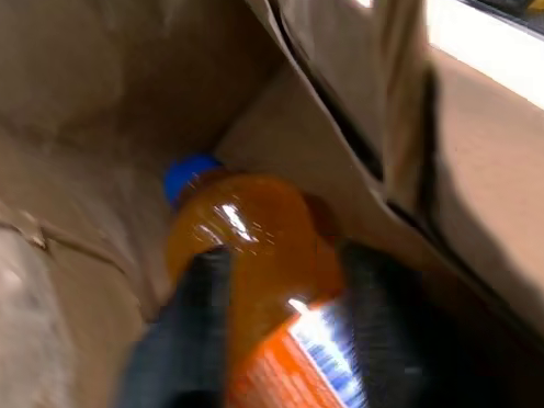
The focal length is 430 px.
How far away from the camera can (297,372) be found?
9.2cm

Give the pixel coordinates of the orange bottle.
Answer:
(270, 273)

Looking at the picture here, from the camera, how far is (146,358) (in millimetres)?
65

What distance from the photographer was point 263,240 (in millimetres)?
112

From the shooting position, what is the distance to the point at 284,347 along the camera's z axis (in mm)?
95

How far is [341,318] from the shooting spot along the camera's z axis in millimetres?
87

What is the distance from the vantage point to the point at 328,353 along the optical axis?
8.8 centimetres

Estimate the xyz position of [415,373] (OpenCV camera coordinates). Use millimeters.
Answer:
(21, 25, 65)

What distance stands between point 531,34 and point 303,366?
17.62 inches

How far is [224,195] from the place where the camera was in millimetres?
118

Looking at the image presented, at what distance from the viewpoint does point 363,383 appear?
0.254ft

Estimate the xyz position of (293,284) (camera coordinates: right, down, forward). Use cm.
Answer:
(0.5, 2.0, 10.8)
